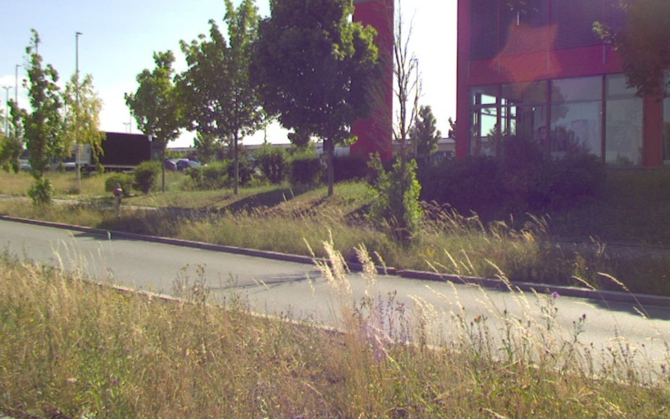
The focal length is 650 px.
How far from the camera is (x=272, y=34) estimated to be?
22.0 meters

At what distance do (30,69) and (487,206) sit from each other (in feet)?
52.1

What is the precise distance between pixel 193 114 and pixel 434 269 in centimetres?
1764

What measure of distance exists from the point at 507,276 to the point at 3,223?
17.0 metres

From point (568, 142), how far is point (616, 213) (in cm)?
908

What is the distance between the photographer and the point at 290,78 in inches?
830

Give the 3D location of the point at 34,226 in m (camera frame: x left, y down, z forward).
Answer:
(8.73, 0.44, 19.76)

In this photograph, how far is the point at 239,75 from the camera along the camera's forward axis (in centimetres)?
2630

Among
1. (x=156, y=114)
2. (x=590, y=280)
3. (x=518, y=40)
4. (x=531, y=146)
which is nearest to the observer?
(x=590, y=280)

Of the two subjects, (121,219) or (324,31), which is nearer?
(121,219)

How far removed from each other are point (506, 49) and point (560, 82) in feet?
8.61

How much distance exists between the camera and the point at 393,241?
40.1ft

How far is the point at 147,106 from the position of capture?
2963 centimetres

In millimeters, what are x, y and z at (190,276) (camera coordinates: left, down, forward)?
(2233, 1005, 10438)

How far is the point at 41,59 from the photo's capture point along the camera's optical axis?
2261 cm

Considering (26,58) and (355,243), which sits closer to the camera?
(355,243)

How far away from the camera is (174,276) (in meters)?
10.3

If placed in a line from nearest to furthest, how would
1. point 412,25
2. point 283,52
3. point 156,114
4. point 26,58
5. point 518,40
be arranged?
1. point 412,25
2. point 283,52
3. point 26,58
4. point 518,40
5. point 156,114

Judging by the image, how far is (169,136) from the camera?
99.1ft

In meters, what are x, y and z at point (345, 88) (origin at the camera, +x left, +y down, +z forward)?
(-0.43, -4.63, 25.23)

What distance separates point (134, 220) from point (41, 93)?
761 cm

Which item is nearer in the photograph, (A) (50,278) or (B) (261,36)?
(A) (50,278)

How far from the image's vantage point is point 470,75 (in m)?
27.2
